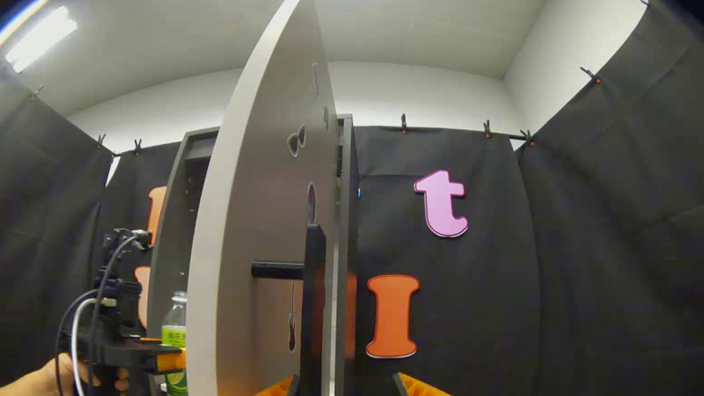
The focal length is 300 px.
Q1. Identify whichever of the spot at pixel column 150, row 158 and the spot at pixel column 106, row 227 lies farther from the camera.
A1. the spot at pixel column 150, row 158

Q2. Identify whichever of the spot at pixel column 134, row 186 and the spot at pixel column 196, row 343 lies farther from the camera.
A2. the spot at pixel column 134, row 186

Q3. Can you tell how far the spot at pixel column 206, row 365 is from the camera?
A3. roughly 8.6 centimetres

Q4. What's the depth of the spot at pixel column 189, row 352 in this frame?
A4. roughly 8.7 centimetres

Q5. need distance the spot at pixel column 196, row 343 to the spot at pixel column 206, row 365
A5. roughly 1.1 centimetres

